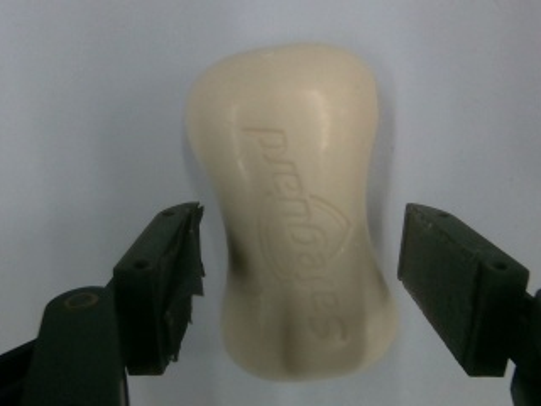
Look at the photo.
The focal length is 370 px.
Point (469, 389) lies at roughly 14.4 cm from the camera.
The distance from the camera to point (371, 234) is 12.9 cm.
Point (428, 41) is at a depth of 11.4 cm.
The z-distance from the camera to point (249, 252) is 11.1 cm.
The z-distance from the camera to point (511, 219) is 12.8 cm.
